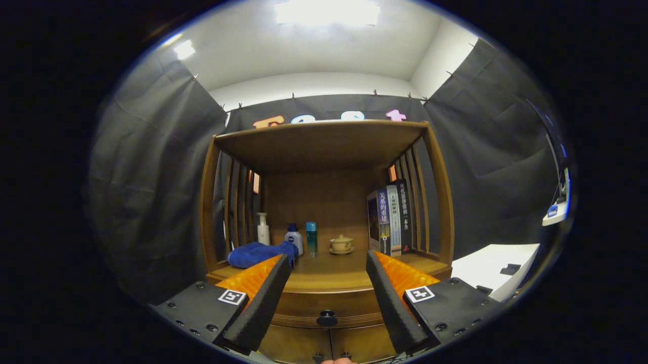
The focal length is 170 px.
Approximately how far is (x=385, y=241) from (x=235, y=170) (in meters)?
0.52

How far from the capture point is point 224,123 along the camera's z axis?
52.09 inches

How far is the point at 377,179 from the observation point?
0.67 meters

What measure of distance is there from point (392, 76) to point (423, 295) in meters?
3.67

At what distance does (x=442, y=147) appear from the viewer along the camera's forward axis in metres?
1.22

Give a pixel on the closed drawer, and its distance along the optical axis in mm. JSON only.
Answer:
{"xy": [326, 303], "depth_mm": 248}

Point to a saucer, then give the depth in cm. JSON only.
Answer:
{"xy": [345, 253], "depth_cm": 53.2}

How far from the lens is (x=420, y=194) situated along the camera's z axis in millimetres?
406

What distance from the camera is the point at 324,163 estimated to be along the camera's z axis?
579 millimetres

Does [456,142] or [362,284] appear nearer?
[362,284]

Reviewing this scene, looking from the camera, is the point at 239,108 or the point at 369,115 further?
the point at 239,108

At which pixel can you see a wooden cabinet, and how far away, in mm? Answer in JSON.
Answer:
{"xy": [445, 202], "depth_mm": 291}

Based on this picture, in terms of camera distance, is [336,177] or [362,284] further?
[336,177]

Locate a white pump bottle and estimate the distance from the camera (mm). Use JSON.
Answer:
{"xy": [264, 229], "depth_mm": 548}

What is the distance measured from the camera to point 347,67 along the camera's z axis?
88.05 inches

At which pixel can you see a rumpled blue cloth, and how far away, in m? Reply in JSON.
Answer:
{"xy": [258, 254], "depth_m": 0.361}

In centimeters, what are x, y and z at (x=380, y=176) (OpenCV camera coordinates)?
(21.8, -5.7, 66.7)

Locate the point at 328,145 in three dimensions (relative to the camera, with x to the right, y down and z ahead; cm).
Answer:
(0.2, -13.4, 43.8)

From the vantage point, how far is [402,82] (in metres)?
2.28

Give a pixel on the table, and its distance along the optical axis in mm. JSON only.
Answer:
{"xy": [329, 276], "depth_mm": 340}

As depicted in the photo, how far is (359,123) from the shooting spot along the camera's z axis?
329 millimetres

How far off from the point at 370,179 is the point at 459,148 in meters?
1.04

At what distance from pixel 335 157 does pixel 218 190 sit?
1.02 metres
